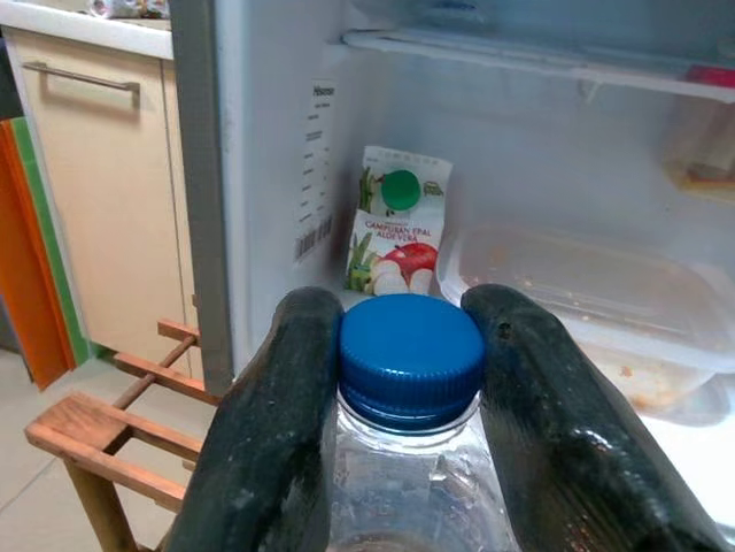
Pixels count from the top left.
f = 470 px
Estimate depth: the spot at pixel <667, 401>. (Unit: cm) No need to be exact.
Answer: 29 cm from the camera.
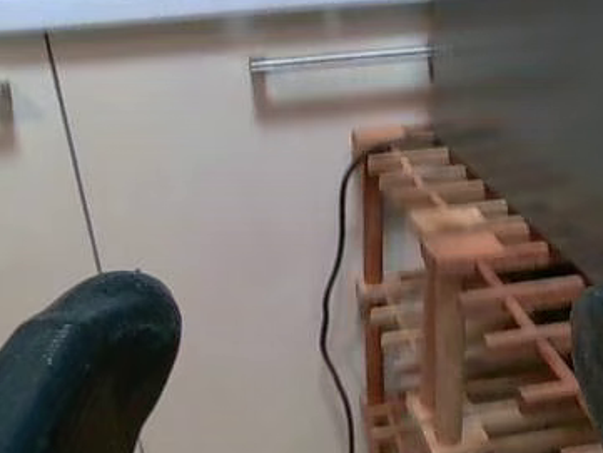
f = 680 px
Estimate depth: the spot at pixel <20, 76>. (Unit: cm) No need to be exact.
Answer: 65 cm from the camera.
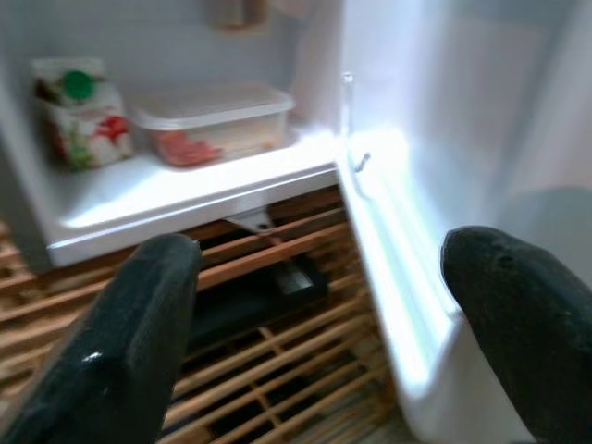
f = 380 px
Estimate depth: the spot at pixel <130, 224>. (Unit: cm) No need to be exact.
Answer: 36 cm from the camera.
